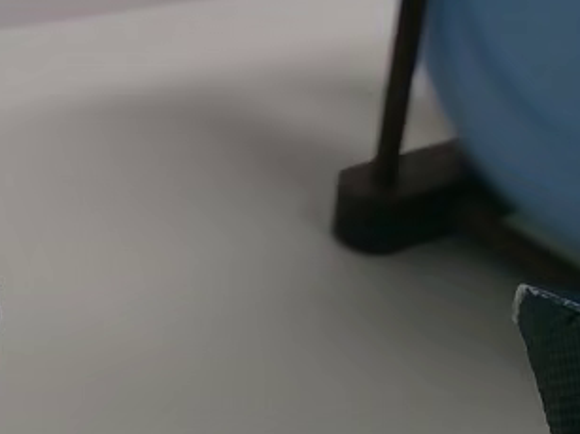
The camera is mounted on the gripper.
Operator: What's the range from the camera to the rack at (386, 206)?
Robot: 0.222 m.
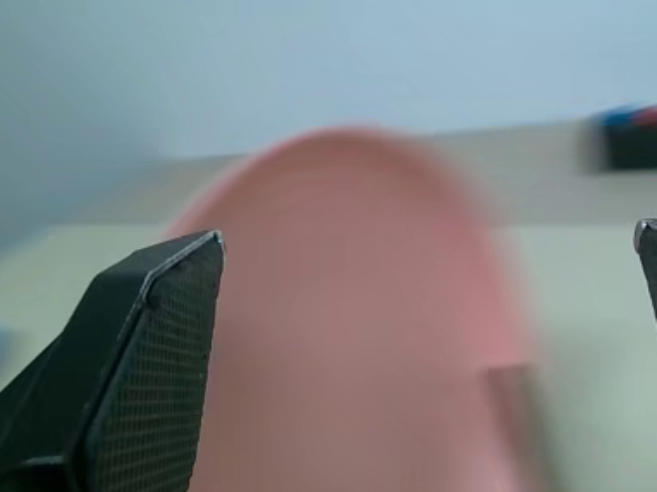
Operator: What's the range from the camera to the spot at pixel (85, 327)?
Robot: 0.070 m.
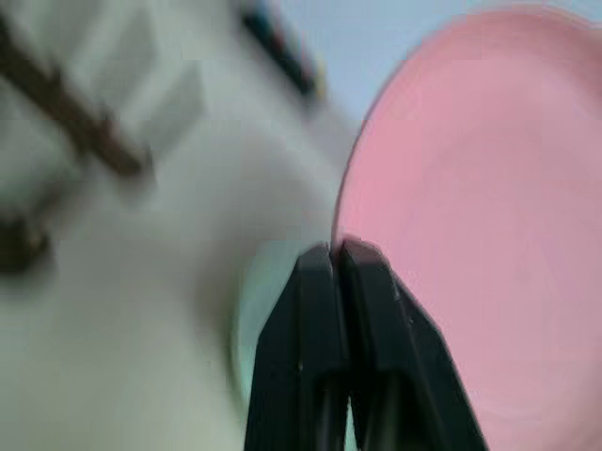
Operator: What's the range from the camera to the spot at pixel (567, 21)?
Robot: 0.143 m.
